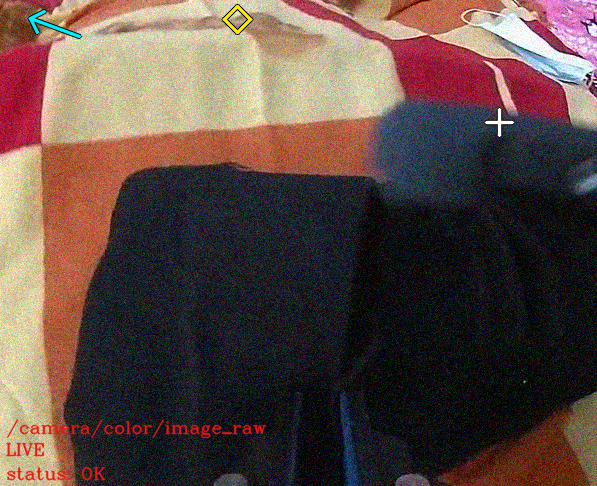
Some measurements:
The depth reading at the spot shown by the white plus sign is 2.7 inches.
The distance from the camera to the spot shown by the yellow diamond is 14.8 inches.
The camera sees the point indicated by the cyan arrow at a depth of 18.9 inches.
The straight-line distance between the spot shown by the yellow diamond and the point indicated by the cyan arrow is 14.3 inches.
